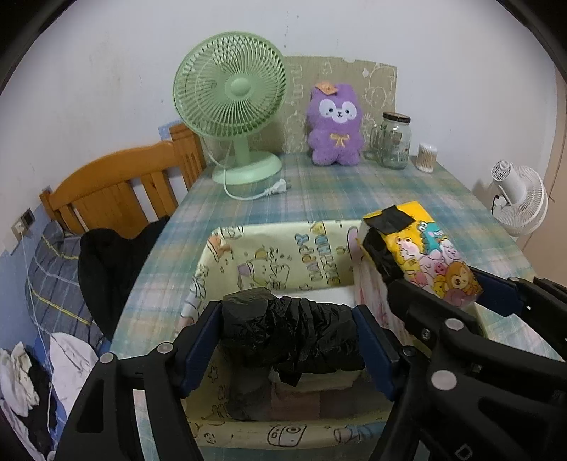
Tell me how far it is between the purple plush near 336,124 and the fabric bin near 276,255.
Answer: 399 mm
How far away does the dark garment near 106,262 sit from the point where this was shot?
Answer: 516 mm
Which one's nearer, the fabric bin near 276,255 or the wooden chair near 117,184?
Answer: the fabric bin
Let me know the depth of the green fan near 230,88.
Answer: 279 mm
Checking: how far is the desk near 354,192 from my camera right now?
Answer: 401 mm
Give me the depth of the purple plush near 336,124.
Answer: 434 mm
Please give distance of the desk near 354,192 from the green fan near 230,88.
Answer: 297 mm
